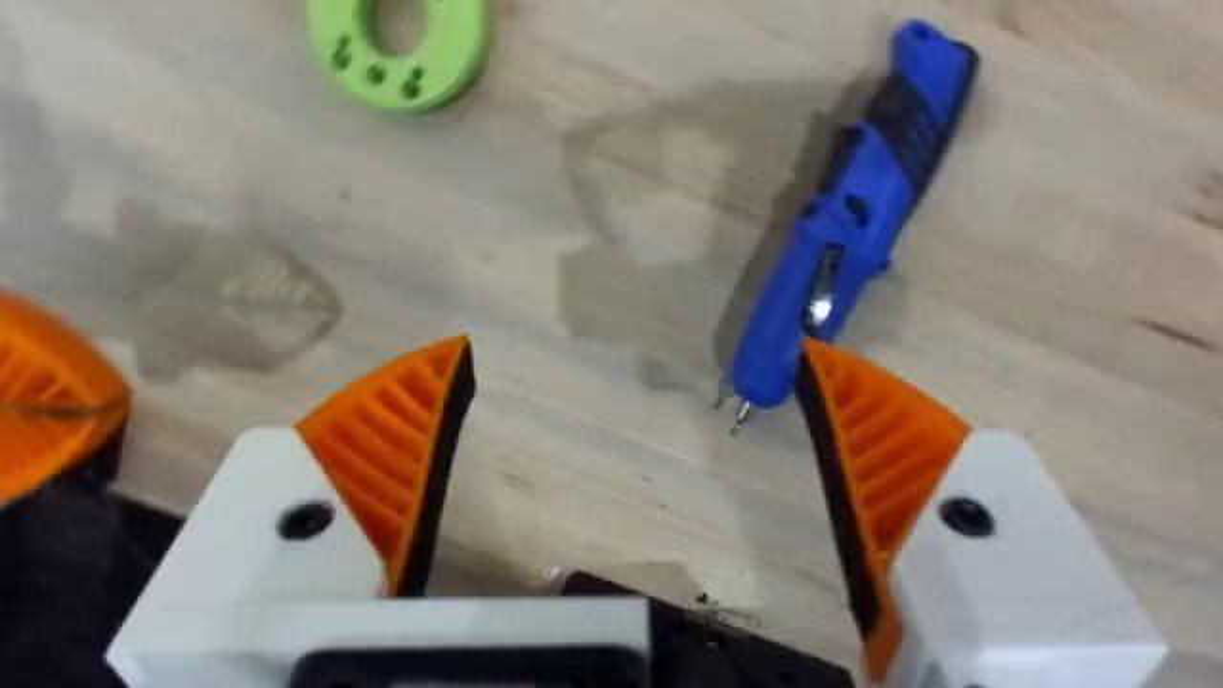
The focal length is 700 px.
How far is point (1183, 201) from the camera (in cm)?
36.0
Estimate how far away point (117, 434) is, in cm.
44.3
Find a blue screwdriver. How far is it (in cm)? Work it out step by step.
Pixel: (889, 150)
Edges: (801, 215), (889, 258)
Size in pixels = √((889 − 801)² + (258 − 215)²) = 98 px
Actual size ≈ 4.8 cm
Depth = focal length × actual size ÷ size in pixels = 700 × 4.8 ÷ 98 = 34.3 cm
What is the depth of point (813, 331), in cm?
34.9
